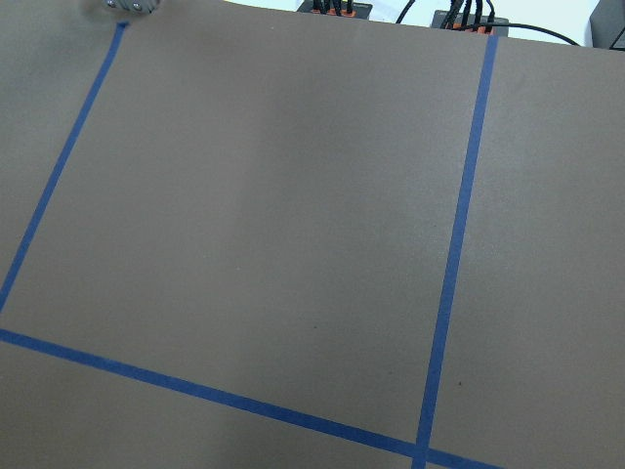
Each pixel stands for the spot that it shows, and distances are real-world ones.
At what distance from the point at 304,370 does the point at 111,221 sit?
23.4cm

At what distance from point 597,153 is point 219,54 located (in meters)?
0.389

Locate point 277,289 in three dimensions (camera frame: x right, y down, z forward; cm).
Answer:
(-3.1, 5.0, 39.7)

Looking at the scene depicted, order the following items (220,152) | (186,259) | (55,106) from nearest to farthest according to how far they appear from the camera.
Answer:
(186,259)
(220,152)
(55,106)

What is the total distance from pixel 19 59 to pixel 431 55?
1.519ft

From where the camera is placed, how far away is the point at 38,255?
0.431 metres

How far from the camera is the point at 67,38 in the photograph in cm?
51.8

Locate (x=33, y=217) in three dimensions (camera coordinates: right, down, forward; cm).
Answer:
(-27.6, -1.5, 44.5)

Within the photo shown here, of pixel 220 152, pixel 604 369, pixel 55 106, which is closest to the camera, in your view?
pixel 604 369

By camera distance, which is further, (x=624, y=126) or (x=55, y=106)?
(x=55, y=106)

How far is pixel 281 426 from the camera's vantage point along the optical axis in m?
0.360

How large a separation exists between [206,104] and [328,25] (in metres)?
0.157

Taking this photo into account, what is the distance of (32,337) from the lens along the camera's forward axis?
405 mm

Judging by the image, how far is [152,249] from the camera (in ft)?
1.382

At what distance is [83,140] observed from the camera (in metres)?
0.469

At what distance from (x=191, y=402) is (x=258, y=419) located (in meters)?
0.058

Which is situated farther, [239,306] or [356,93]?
[356,93]

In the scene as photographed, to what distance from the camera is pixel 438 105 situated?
0.442 metres

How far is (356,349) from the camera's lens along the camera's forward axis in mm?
374

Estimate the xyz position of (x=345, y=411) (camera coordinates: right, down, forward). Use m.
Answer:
(0.026, 0.143, 0.359)

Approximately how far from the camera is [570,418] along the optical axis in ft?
1.122

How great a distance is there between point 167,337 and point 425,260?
23.5cm

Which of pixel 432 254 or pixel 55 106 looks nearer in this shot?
pixel 432 254
